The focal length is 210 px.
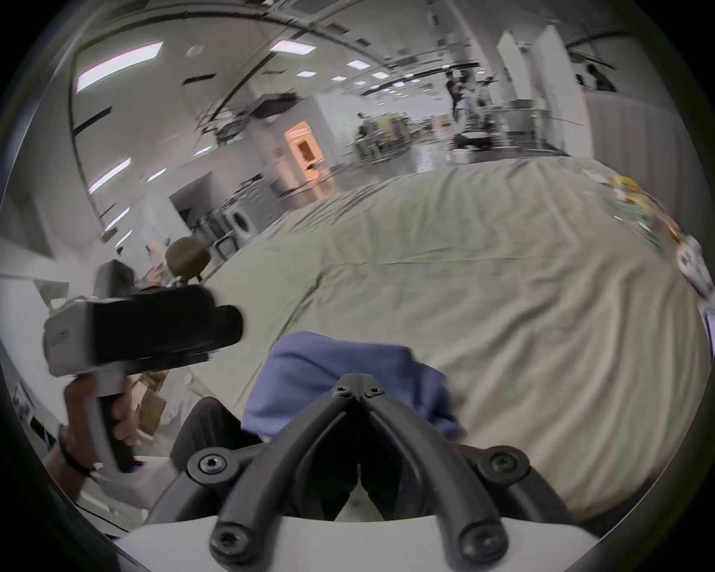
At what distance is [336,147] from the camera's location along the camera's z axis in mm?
6042

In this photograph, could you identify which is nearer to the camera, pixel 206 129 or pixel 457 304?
pixel 457 304

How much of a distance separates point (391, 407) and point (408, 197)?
718mm

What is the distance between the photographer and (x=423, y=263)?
38.3cm

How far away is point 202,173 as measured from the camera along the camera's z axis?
16.152ft

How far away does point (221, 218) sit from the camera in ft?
17.798

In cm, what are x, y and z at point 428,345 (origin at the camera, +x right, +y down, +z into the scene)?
(9.0, 7.7, 25.6)

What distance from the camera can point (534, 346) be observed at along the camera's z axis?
18.7 cm

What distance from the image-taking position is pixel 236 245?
1.456m

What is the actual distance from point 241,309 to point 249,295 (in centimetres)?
6.2

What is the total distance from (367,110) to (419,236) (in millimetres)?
6959

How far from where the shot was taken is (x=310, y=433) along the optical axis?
0.061 m

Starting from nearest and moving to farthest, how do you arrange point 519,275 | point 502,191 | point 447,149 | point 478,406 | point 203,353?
1. point 203,353
2. point 478,406
3. point 519,275
4. point 502,191
5. point 447,149

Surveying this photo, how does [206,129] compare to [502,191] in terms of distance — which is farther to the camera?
[206,129]

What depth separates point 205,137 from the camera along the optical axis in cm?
472.3

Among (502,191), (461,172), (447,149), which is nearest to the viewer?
(502,191)

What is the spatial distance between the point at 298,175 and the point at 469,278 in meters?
8.089

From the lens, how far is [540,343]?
18.5cm

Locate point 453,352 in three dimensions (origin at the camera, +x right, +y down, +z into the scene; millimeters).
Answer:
(117, 81, 234)

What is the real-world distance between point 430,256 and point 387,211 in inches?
12.51

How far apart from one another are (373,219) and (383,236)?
0.451ft

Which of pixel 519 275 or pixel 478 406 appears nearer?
pixel 478 406

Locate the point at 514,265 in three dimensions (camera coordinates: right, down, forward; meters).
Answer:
(0.258, -0.035, 0.287)
